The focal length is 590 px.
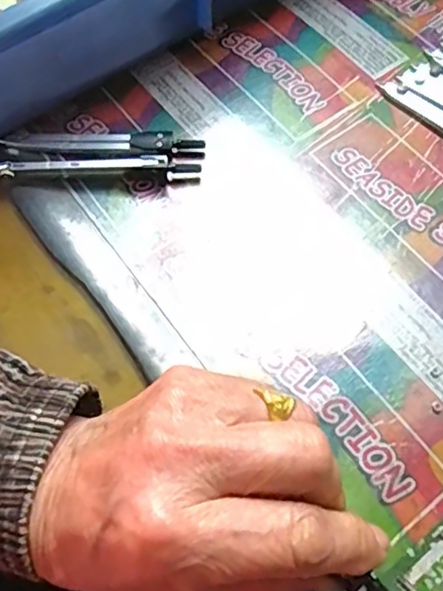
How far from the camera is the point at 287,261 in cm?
30.4

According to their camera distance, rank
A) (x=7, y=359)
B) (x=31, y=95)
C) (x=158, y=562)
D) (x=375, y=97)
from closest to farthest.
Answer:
(x=158, y=562), (x=7, y=359), (x=31, y=95), (x=375, y=97)

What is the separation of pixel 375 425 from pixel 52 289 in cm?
16.5

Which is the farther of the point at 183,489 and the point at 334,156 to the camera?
the point at 334,156

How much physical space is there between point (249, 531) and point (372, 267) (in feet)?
0.546

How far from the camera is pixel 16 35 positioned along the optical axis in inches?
10.41

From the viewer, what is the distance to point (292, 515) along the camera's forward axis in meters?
0.178

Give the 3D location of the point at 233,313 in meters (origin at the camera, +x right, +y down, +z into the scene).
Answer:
(0.006, 0.008, 0.288)

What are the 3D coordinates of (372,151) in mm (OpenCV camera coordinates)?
(84, -82, 331)

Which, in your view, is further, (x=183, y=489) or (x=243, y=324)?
(x=243, y=324)

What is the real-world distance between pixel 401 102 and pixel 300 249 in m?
0.117

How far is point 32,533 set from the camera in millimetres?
202

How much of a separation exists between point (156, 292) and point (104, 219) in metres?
0.053

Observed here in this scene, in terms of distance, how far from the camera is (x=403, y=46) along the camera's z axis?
36.5 cm

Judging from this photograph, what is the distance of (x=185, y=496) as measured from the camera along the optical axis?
0.173m

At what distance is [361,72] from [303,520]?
27.7 centimetres

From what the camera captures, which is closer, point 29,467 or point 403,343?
point 29,467

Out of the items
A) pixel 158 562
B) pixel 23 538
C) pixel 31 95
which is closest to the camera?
pixel 158 562

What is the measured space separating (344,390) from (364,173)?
0.124 m

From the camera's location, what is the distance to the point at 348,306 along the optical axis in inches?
11.46

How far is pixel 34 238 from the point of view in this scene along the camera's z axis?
0.303m

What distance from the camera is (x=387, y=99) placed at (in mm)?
348

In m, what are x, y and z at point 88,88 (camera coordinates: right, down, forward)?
(-0.079, -0.123, 0.340)
